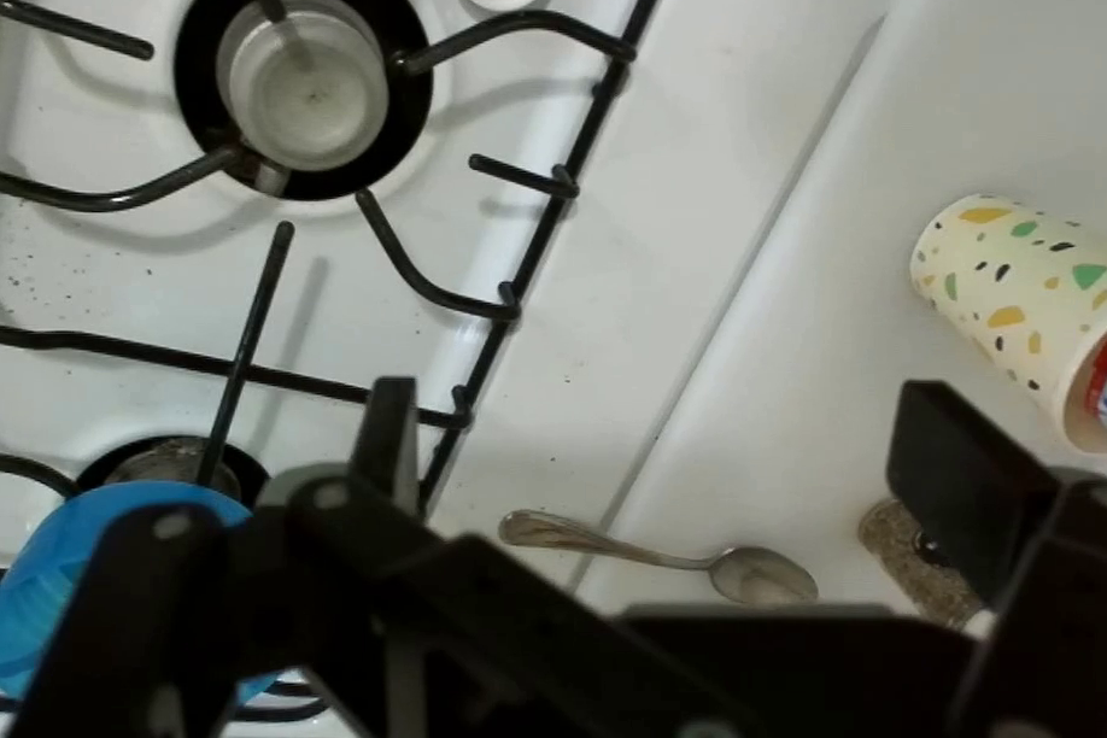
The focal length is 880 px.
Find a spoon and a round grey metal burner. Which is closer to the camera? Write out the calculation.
Spoon: pixel (753, 575), depth: about 50.8 cm
Round grey metal burner: pixel (298, 65), depth: about 33.4 cm
Comparison: 33.4 < 50.8
Answer: round grey metal burner
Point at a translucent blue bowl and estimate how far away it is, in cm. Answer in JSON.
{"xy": [19, 618], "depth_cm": 32.8}
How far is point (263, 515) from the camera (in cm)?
11.8
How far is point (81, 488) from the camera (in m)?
0.407
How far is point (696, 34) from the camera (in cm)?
36.9
